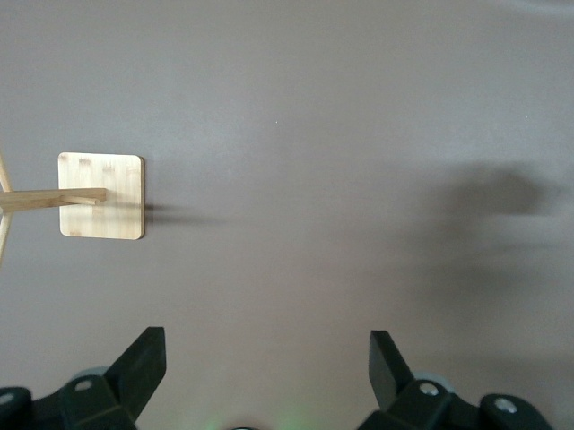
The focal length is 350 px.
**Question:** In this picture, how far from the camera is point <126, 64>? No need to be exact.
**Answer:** Maybe 64 centimeters.

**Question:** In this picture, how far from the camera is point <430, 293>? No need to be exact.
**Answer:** Maybe 67 centimeters.

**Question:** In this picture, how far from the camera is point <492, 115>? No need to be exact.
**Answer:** Maybe 63 centimeters.

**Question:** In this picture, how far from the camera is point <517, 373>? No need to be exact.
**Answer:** Maybe 68 centimeters.

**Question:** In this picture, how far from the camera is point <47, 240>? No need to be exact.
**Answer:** Maybe 68 centimeters.

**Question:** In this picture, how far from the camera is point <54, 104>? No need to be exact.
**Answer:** Maybe 65 centimeters.

